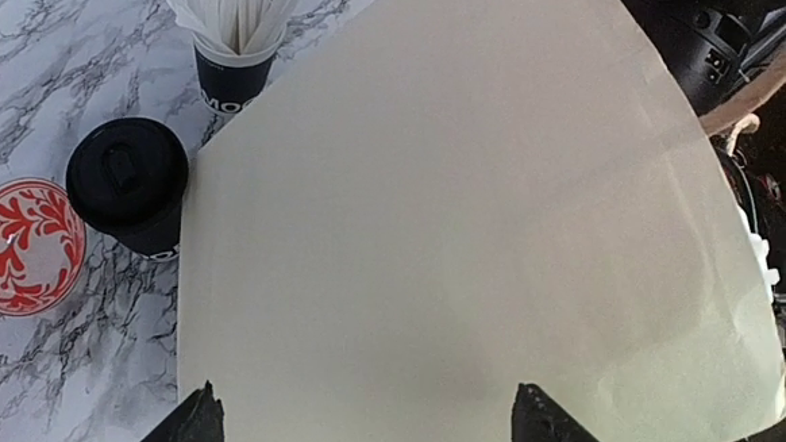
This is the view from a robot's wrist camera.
Q: Along the gripper's forward direction, how far do the fingertips have left to the red-and-white patterned bowl near (x=24, y=235)?
A: about 208 mm
Q: State the lateral offset of the red-and-white patterned bowl near (x=24, y=235) with respect to the gripper tips.
A: left by 297 mm
